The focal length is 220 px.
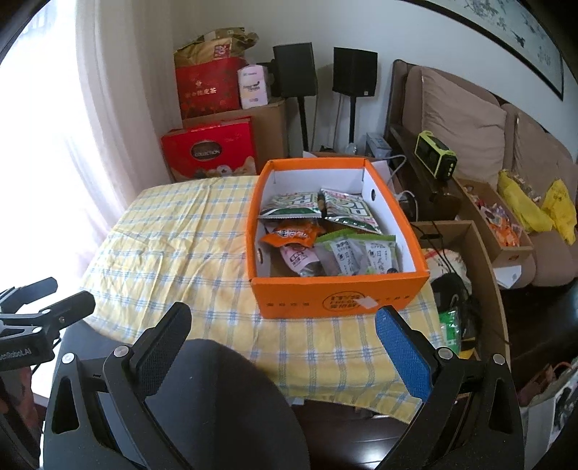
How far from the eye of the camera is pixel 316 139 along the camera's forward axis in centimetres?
107.4

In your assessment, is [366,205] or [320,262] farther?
[366,205]

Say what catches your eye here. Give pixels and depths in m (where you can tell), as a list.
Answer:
- open orange box (336, 295): 0.201 m
- sofa (470, 123)

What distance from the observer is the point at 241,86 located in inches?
25.22

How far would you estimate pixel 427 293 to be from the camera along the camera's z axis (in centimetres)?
24.4

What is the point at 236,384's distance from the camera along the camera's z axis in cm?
15.7

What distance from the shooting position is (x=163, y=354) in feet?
0.232

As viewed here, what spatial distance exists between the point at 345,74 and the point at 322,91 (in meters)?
0.206

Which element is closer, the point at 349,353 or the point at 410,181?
the point at 349,353

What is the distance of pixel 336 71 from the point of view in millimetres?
732

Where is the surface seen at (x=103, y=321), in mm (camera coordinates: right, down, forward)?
(-267, 121, 233)

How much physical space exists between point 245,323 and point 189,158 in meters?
0.667

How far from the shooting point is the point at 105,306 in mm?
256

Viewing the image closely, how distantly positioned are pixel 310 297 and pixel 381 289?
6.9 centimetres

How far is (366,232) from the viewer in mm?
273

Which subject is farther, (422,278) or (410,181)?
(410,181)

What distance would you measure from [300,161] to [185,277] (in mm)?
259

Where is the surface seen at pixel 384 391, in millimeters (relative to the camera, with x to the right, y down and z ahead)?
(111, 167, 185)
